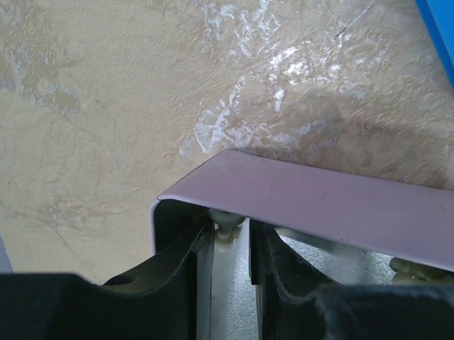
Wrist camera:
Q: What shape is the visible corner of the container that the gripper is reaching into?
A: Rounded
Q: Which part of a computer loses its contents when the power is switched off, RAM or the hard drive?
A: RAM
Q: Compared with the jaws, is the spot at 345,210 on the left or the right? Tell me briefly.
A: Right for the spot at 345,210.
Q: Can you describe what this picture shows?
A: A black gripper reaches into a pale pink-rimmed tray with a grey inside, on a beige surface with shiny, worn-looking patches, and part of a blue object shows at the top right.
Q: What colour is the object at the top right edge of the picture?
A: Bright blue
